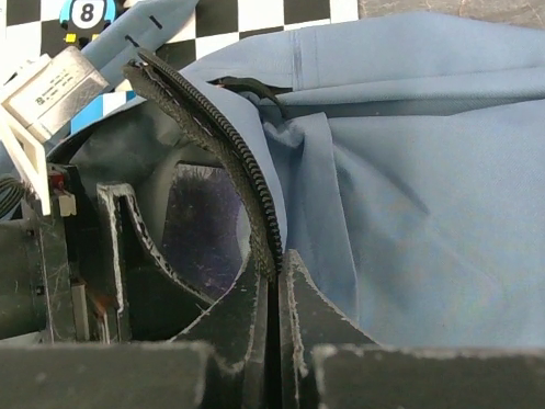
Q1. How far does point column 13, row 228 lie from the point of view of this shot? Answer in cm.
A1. Roughly 22.5 centimeters.

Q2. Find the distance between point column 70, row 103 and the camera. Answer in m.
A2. Looks like 0.218 meters.

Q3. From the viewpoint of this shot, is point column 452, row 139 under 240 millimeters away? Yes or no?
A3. No

